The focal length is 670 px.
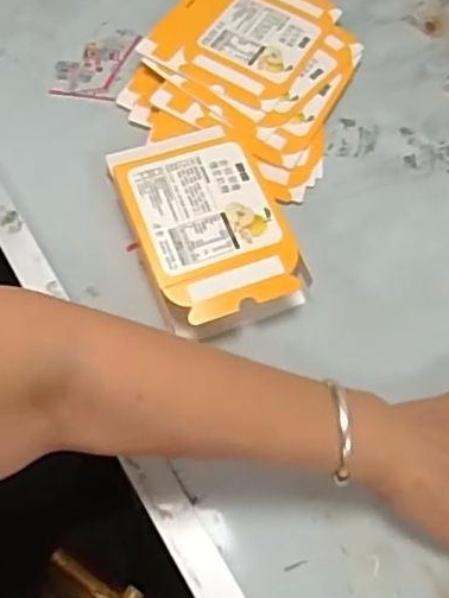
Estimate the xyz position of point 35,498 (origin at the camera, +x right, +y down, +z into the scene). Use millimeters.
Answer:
(-167, 171, 617)

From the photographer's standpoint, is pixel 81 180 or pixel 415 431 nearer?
pixel 415 431

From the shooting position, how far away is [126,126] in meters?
0.568

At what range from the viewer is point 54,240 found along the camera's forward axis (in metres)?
0.534

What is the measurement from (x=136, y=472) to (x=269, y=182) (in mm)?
245

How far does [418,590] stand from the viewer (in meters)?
0.427

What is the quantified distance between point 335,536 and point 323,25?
1.470 feet

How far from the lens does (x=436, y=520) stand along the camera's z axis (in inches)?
16.35

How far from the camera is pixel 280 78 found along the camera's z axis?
58.7 cm

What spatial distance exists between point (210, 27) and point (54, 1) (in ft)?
0.539

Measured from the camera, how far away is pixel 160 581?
61.4 cm

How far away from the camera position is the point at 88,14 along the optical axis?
0.626 metres

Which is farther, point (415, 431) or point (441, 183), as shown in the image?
point (441, 183)

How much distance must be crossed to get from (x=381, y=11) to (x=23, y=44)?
0.363 m

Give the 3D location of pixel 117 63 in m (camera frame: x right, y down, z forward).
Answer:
(-0.101, -0.221, 0.602)

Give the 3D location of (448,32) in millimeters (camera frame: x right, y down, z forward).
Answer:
(226, -269, 653)

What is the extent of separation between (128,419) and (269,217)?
0.682 feet

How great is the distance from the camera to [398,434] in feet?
1.358

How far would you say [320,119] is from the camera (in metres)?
0.580

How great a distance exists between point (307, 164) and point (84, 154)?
0.187 metres
